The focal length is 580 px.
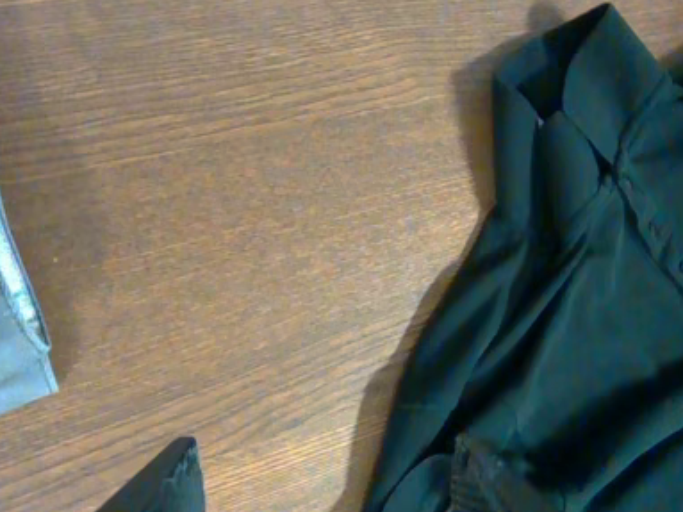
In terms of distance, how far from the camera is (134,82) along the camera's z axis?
1.093ft

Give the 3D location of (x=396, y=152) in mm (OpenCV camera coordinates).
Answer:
(35, -66, 370)

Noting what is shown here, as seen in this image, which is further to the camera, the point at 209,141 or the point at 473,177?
the point at 473,177

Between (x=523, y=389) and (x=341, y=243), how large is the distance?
0.14 metres

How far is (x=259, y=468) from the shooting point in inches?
12.34

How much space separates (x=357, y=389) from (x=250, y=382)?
0.06m

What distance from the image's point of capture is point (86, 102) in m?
0.32

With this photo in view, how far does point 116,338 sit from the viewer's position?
0.31 m

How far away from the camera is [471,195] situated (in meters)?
0.38

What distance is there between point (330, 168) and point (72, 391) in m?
0.19

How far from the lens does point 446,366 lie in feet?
1.09

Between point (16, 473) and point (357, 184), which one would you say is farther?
point (357, 184)

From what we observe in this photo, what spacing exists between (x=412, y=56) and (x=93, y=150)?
21.0 centimetres

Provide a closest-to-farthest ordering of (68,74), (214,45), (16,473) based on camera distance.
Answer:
(16,473)
(68,74)
(214,45)

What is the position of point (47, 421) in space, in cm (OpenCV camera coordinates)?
(-15.0, 8.4, 29.0)

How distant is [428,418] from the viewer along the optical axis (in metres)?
0.32

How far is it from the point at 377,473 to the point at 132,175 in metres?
0.22

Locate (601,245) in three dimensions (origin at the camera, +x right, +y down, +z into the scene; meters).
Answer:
(0.168, -0.007, 0.375)

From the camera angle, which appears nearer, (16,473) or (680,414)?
(16,473)

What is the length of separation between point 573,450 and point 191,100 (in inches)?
12.32

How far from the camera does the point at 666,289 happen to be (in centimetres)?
39.2

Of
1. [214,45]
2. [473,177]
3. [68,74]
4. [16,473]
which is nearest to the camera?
[16,473]

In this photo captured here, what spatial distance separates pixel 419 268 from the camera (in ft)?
1.18
